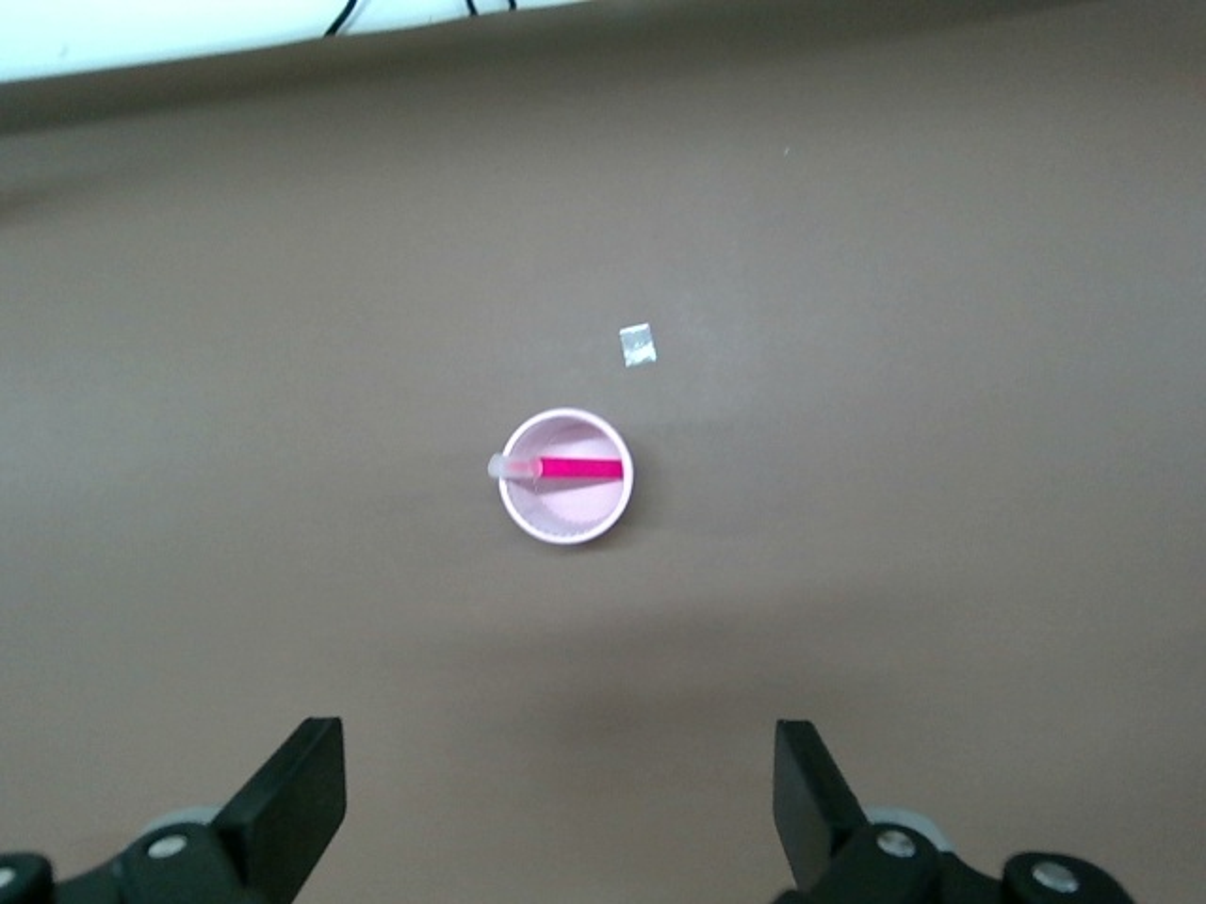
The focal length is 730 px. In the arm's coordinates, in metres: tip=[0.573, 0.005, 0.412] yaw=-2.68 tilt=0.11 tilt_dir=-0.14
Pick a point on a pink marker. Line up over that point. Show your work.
Pink marker: pixel (504, 466)
Where the gripper would land: (643, 522)
Error right in the image: about -0.086 m
Error up in the image: about 0.051 m
Image right, in the arm's axes = (cos(yaw), sin(yaw)) = (cos(-2.68), sin(-2.68)) = (-0.895, -0.445)
Image up, in the arm's axes = (-sin(yaw), cos(yaw)) = (0.445, -0.895)
Move = error right * image right + error up * image up = -0.086 * (-0.895, -0.445) + 0.051 * (0.445, -0.895) = (0.100, -0.007) m
New position = tip + move = (0.573, 0.005) + (0.100, -0.007) = (0.673, -0.002) m
Length of the move = sqrt(0.100^2 + (-0.007)^2) = 0.100 m
Lined up before moving (within 0.02 m)? 0.100 >= 0.02, so no
